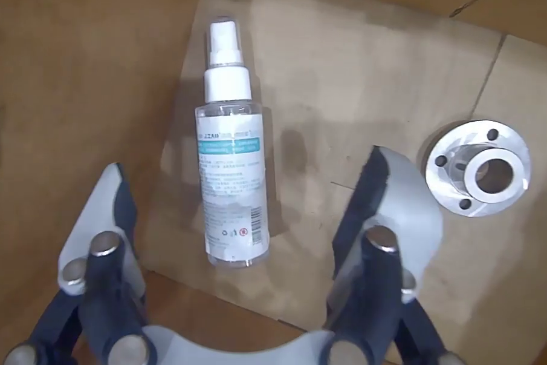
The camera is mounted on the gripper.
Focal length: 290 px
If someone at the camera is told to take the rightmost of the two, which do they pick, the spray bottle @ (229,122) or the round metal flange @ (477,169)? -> The round metal flange.
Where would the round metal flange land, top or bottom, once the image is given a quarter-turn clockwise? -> Bottom.
